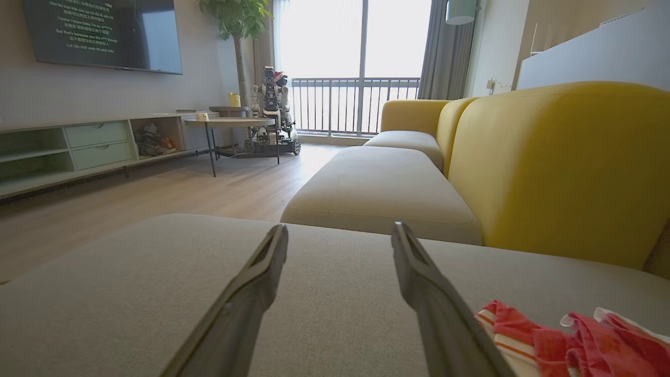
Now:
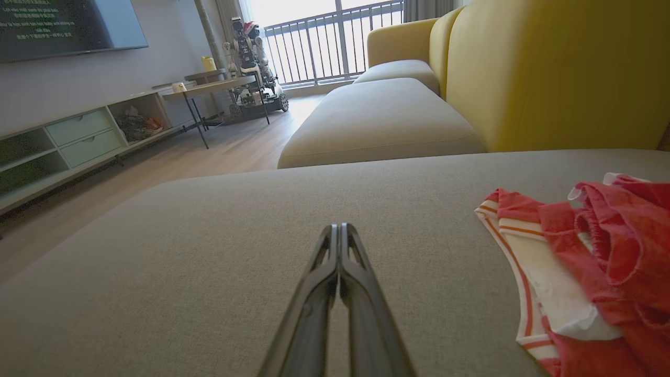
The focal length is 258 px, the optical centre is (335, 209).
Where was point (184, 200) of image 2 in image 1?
[188, 241]
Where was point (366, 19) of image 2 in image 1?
[385, 89]
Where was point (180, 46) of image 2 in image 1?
[212, 80]
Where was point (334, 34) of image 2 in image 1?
[353, 96]
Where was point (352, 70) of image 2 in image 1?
[364, 129]
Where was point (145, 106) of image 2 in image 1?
[165, 126]
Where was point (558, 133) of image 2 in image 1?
[552, 237]
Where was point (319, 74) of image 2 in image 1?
[334, 127]
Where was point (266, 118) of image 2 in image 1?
[276, 158]
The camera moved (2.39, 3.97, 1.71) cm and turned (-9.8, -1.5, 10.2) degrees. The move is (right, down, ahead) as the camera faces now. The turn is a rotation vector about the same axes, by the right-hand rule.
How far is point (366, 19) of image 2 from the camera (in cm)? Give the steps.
Match in image 1: (385, 89)
Lens distortion: small
Corrected for the turn = (385, 89) rotated by (9.8, 1.5, -10.2) degrees = (369, 21)
Parallax in x = 369 - 366 = 3 px, too small to triangulate
Estimated depth: about 335.2 cm
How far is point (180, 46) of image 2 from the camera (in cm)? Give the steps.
Match in image 1: (212, 80)
Lens distortion: small
Corrected for the turn = (212, 80) rotated by (9.8, 1.5, -10.2) degrees = (182, 48)
Parallax in x = 182 - 180 = 2 px, too small to triangulate
Estimated depth: about 282.1 cm
